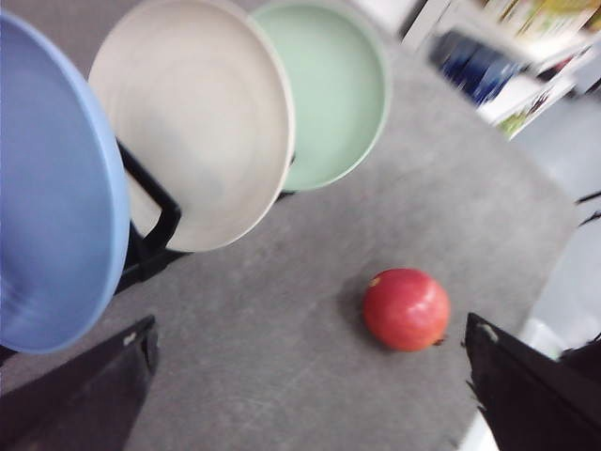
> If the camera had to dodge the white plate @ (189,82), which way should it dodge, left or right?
right
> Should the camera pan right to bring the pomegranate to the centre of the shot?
yes
